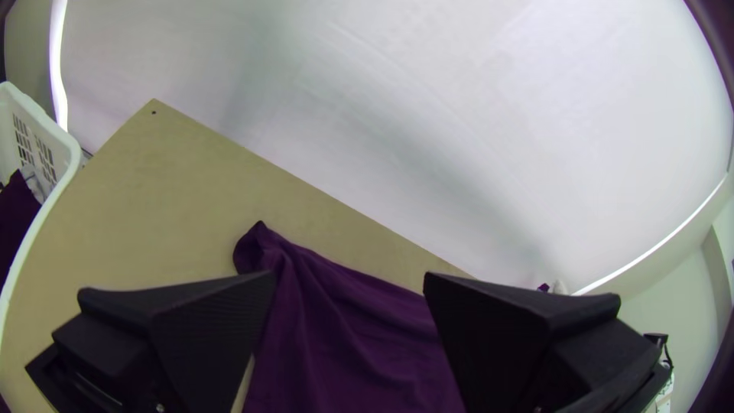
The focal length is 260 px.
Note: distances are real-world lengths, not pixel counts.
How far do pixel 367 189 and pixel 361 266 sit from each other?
0.504 ft

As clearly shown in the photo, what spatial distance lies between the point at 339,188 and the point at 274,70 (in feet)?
0.772

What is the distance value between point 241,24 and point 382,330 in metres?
0.453

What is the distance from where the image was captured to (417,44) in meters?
0.278

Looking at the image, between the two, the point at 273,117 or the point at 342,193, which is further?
the point at 342,193

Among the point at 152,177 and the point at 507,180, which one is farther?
the point at 507,180

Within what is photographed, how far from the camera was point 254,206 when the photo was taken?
32.2 cm

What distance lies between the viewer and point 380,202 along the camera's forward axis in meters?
0.490

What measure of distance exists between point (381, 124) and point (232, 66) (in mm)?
239

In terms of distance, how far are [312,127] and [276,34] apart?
15.5 centimetres

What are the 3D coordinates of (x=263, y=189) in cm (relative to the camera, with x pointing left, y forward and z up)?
(11.5, 34.3, 3.0)

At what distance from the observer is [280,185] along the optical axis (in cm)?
36.3

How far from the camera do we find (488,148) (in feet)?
1.237

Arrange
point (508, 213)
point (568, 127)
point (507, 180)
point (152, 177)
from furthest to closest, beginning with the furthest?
point (508, 213)
point (507, 180)
point (568, 127)
point (152, 177)

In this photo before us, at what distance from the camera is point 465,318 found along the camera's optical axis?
7.5 cm

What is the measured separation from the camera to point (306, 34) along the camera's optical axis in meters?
0.281

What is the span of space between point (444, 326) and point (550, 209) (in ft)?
1.774

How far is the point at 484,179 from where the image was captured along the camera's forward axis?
0.423m

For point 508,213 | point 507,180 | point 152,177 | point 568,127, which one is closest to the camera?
point 152,177

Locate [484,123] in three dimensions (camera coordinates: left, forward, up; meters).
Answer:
(-0.205, 0.346, 0.133)

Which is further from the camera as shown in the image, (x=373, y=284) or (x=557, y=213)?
(x=557, y=213)

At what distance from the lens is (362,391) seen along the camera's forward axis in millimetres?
264

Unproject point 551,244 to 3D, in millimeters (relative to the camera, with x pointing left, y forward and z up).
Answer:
(-526, 532, -84)
